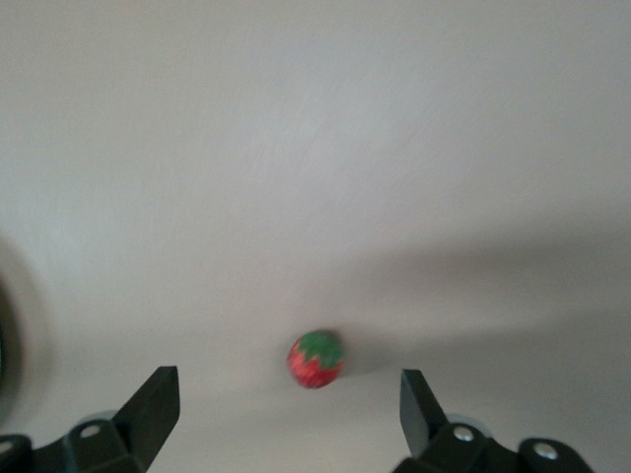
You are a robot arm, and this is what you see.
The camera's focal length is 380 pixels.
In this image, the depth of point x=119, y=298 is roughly 27.7cm.
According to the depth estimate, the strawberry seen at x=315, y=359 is 22.1cm from the camera.
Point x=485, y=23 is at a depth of 19.3cm.
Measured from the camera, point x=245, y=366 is 25.5cm away.
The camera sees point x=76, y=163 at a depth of 27.3cm.
